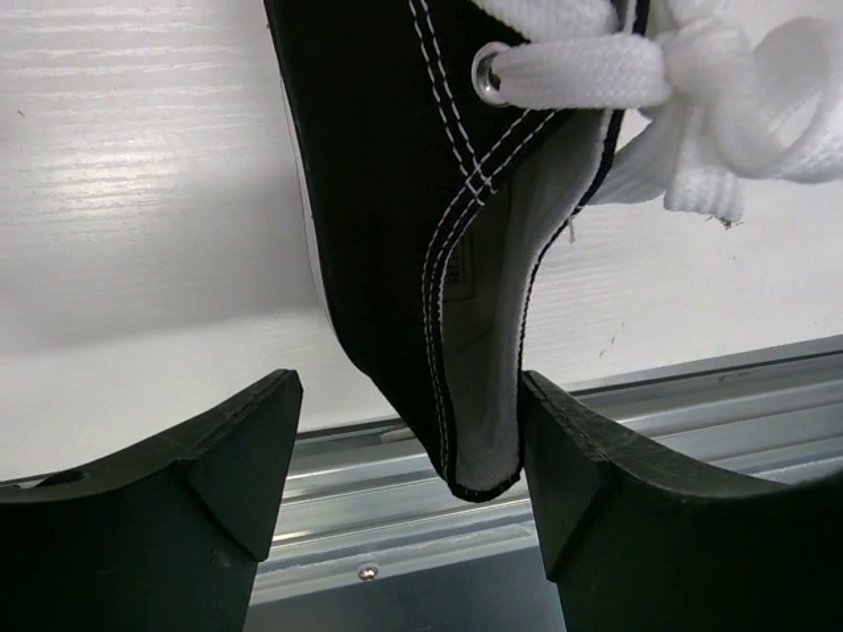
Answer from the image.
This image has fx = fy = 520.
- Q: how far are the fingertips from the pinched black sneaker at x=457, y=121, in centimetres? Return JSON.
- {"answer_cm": 7.7}
